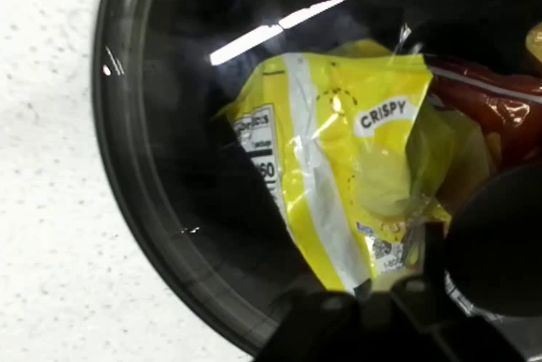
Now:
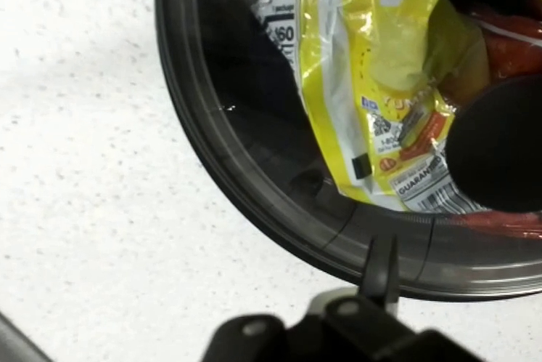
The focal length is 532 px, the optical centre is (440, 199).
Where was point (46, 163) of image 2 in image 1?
[29, 282]
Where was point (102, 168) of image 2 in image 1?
[91, 279]
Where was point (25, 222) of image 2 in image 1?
[8, 346]
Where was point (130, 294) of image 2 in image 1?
out of view
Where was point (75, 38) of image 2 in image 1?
[56, 150]
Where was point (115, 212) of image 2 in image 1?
[107, 323]
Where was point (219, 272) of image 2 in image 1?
out of view
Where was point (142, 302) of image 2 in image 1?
out of view
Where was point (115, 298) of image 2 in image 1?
out of view
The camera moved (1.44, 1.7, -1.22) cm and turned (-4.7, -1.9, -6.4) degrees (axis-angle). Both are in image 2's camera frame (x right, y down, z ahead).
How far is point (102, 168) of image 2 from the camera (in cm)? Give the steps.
In image 1: (91, 279)
Lens distortion: small
With the camera's turn undone = (91, 279) rotated by (4.7, 1.9, 6.4) degrees = (114, 196)
Shift in y = 196 - 168 = 28 px
Pixels from centre = 196 - 199 = -3 px
Depth = (focal length · move down - pixels from centre · move ahead) / shift = (532 · 1.7 - (-3) · (-1.22)) / 28 = (904.4 - 3.66) / 28 = 900.74 / 28 = 32.2 cm
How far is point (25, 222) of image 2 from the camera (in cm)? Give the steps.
In image 1: (8, 346)
Lens distortion: small
With the camera's turn undone = (8, 346) rotated by (4.7, 1.9, 6.4) degrees = (32, 251)
Shift in y = 251 - 222 = 29 px
Pixels from centre = 251 - 199 = 52 px
Depth = (focal length · move down - pixels from centre · move ahead) / shift = (532 · 1.7 - 52 · (-1.22)) / 29 = (904.4 - (-63.44)) / 29 = 967.84 / 29 = 33.4 cm
